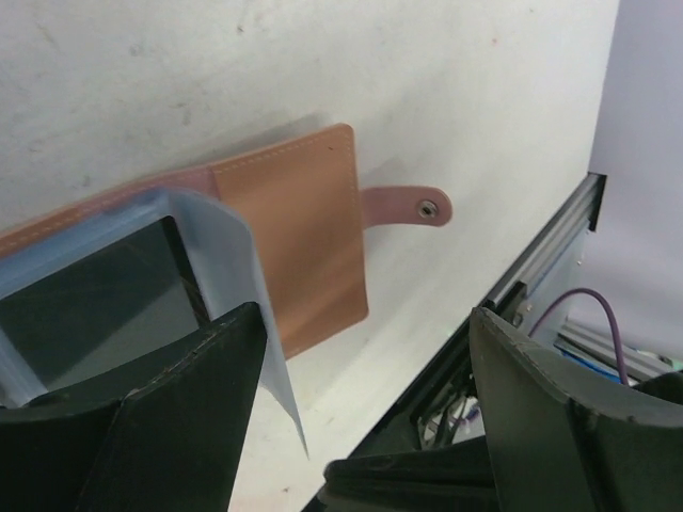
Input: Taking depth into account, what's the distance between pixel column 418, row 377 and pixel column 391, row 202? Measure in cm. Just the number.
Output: 19.8
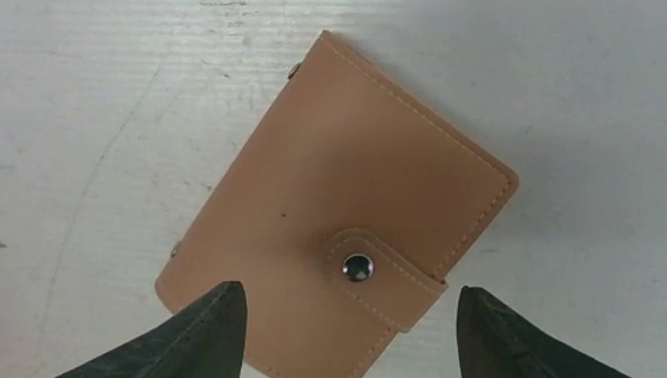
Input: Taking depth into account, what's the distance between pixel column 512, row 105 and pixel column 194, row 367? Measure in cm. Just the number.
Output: 13.7
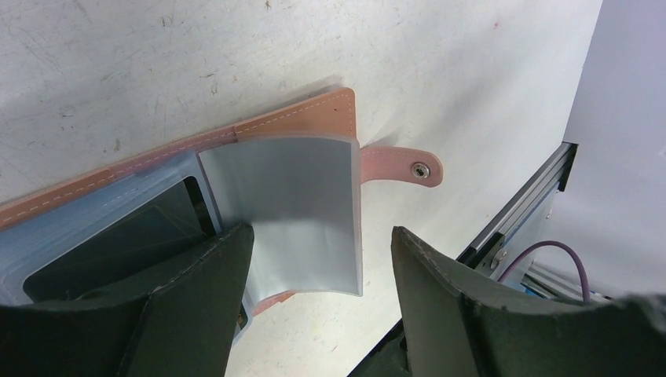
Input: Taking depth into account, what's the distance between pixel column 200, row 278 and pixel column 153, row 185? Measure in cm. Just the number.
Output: 4.0
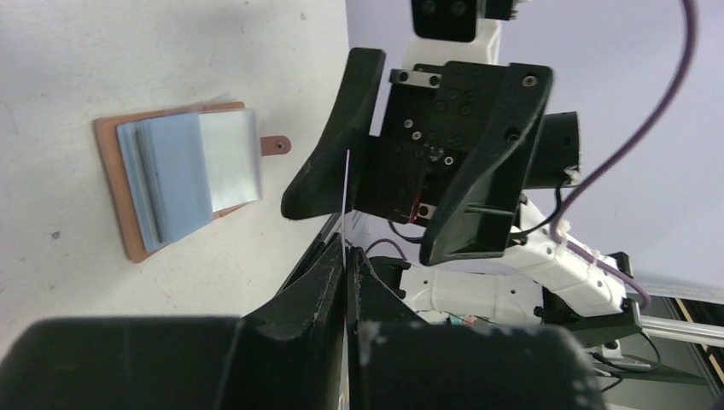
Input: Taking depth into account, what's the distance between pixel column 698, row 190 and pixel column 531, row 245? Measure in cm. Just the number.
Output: 61.6
